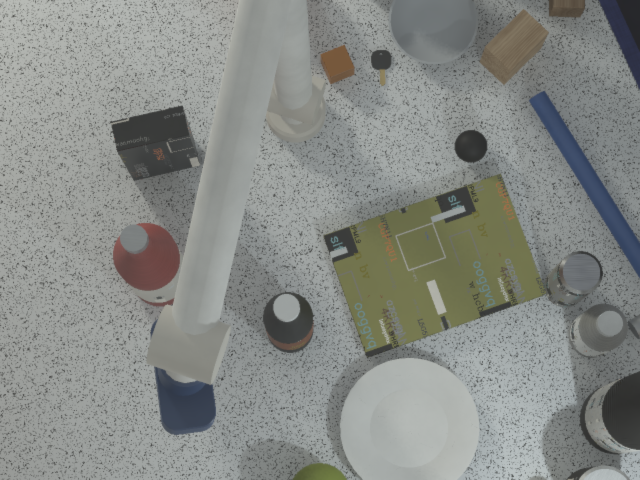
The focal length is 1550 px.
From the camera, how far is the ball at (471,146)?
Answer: In this image, the depth of the ball at (471,146) is roughly 1.99 m.
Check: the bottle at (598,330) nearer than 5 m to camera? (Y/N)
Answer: Y
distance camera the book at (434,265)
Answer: Looking through the camera, the book at (434,265) is about 1.99 m away.
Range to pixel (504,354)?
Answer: From where the picture was taken, pixel (504,354) is about 1.98 m away.
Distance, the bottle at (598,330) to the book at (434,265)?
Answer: Measured point to point, the bottle at (598,330) and the book at (434,265) are 0.24 m apart.
